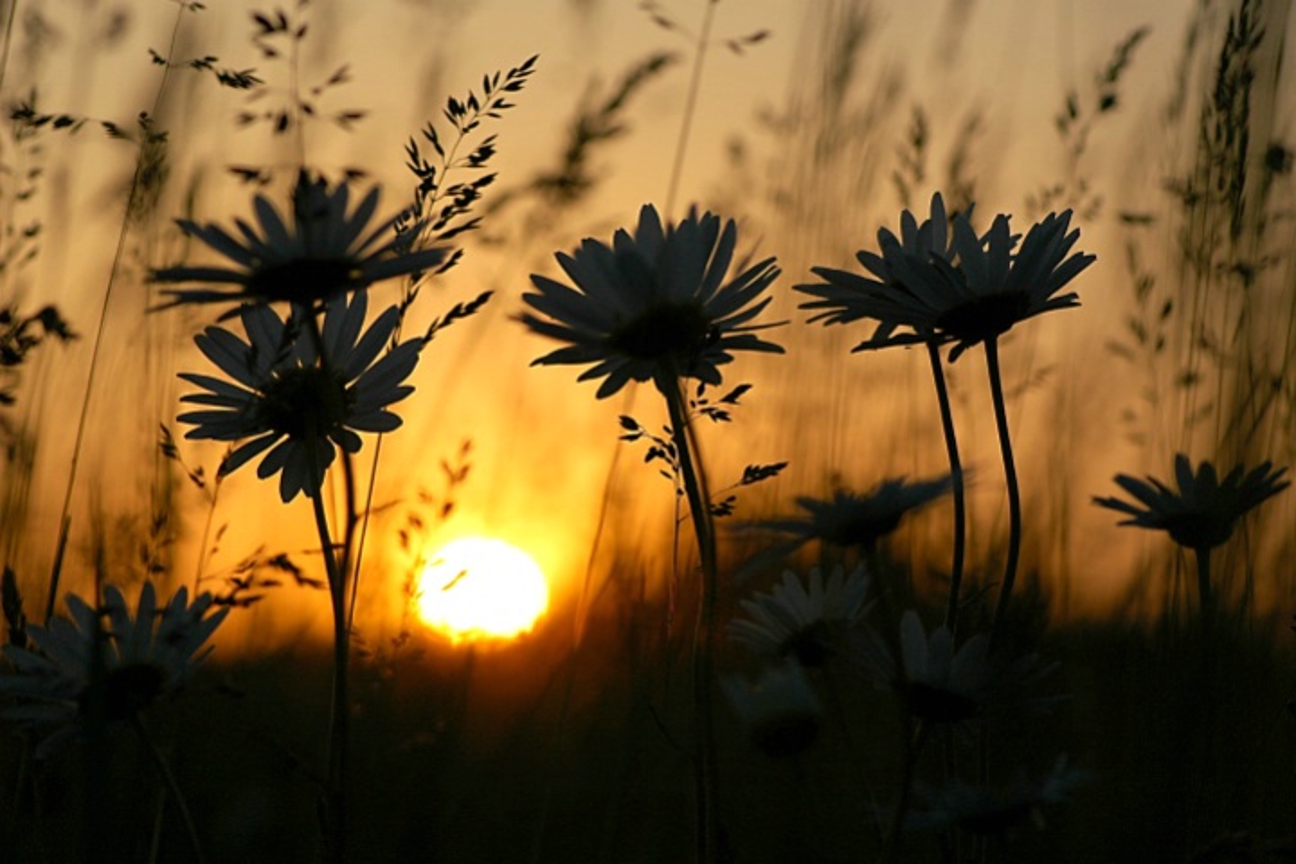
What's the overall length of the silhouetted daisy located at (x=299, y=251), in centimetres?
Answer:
About 5 cm.
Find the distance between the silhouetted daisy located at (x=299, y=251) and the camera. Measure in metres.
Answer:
About 0.36 m.
